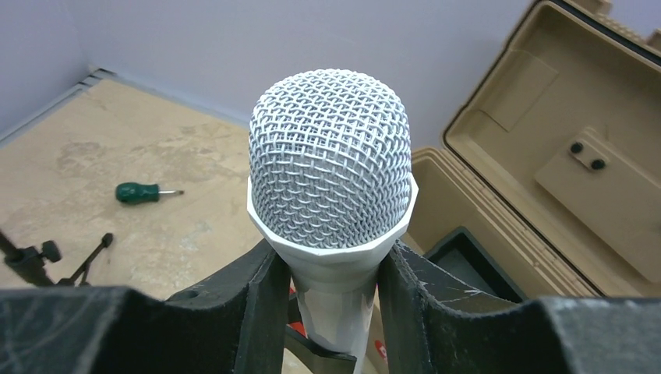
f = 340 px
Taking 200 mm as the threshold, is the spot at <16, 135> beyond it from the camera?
Yes.
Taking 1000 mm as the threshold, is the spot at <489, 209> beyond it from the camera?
No.
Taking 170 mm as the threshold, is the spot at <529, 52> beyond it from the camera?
Yes.
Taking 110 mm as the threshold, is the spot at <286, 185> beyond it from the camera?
No.
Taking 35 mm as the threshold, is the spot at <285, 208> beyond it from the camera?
Yes.
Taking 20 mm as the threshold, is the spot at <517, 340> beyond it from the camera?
Yes.
